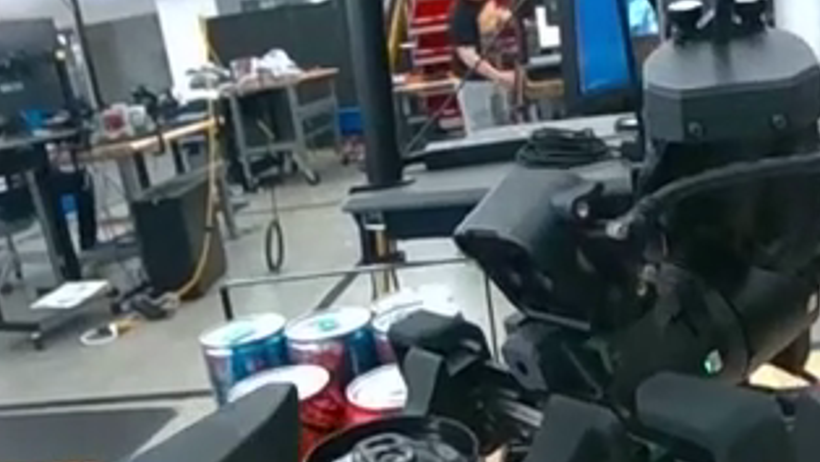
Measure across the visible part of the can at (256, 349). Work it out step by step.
True size ≈ 4.8 cm
Edges: (208, 369), (283, 339)
Size in pixels = √((283 - 208)² + (369 - 339)²) = 81 px
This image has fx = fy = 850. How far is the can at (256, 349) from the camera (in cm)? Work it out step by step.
Depth = focal length × true size / size in pixels = 850 × 4.8 / 81 = 50.4 cm
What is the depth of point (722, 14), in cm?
29.8
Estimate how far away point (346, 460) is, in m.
0.267
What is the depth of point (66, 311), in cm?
403.6
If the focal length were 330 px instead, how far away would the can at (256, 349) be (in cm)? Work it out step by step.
Depth = focal length × true size / size in pixels = 330 × 4.8 / 81 = 19.6 cm
